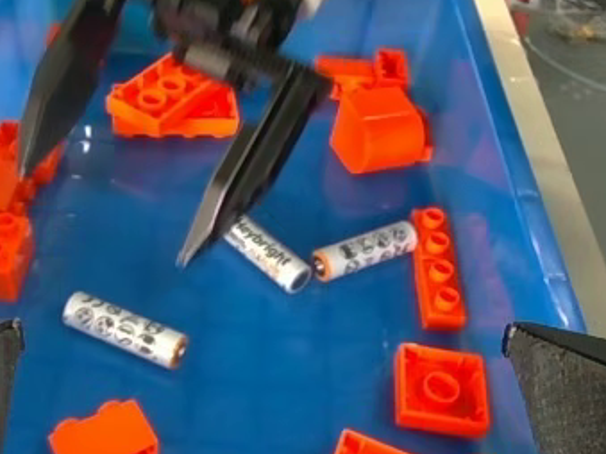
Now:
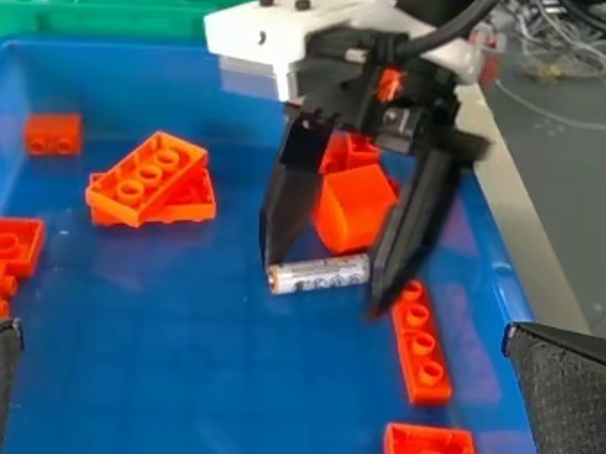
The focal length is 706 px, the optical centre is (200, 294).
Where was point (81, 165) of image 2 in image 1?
[103, 74]
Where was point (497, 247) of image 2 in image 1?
[525, 173]
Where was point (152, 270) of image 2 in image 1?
[172, 183]
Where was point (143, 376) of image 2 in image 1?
[158, 284]
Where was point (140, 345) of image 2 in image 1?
[156, 255]
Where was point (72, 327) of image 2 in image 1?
[88, 233]
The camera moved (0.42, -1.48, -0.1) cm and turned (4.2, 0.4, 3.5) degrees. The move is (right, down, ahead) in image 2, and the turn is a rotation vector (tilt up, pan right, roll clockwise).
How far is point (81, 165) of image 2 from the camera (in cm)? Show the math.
Match in image 1: (103, 74)
Lens distortion: small
Without the rotation = (103, 74) rotated by (-4.2, -0.4, -3.5) degrees = (88, 136)
Disparity in y = 136 - 165 = -29 px
Pixels from centre = 136 - 294 = -158 px
Depth = (focal length × move down - pixels from centre × move ahead) / disparity = (706 × (-1.48) - (-158) × (-0.1)) / (-29) = (-1044.88 - 15.8) / (-29) = -1060.68 / (-29) = 36.6 cm
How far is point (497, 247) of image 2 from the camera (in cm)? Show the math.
Match in image 1: (525, 173)
Lens distortion: small
Without the rotation = (525, 173) rotated by (-4.2, -0.4, -3.5) degrees = (509, 207)
Disparity in y = 207 - 247 = -40 px
Pixels from centre = 207 - 294 = -87 px
Depth = (focal length × move down - pixels from centre × move ahead) / disparity = (706 × (-1.48) - (-87) × (-0.1)) / (-40) = (-1044.88 - 8.7) / (-40) = -1053.58 / (-40) = 26.3 cm
